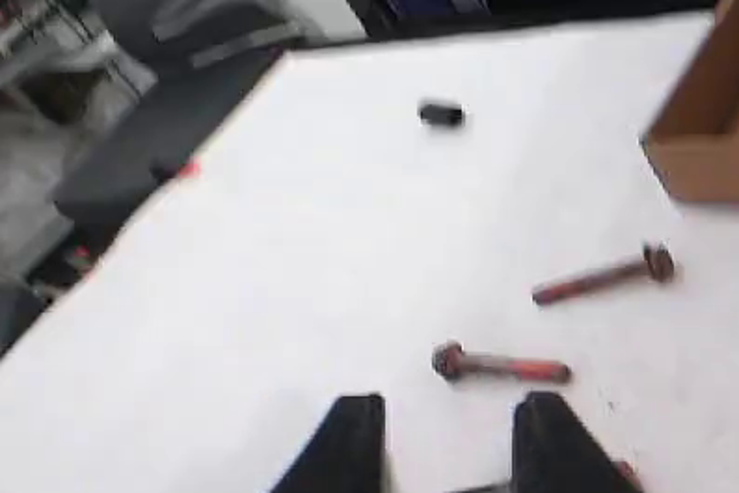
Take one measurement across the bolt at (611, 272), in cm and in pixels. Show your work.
Physical size ≈ 6.8 cm
Edges: (540, 287), (673, 260)
Apparent size = √((673 − 540)² + (287 − 260)²) = 136 px
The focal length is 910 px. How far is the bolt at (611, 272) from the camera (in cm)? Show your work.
Depth = focal length × physical size ÷ apparent size = 910 × 6.8 ÷ 136 = 45.5 cm
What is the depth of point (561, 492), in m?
0.090
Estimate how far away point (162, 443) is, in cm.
51.5
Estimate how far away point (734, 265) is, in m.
0.403
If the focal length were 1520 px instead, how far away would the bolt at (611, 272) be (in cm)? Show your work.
Depth = focal length × physical size ÷ apparent size = 1520 × 6.8 ÷ 136 = 76.0 cm
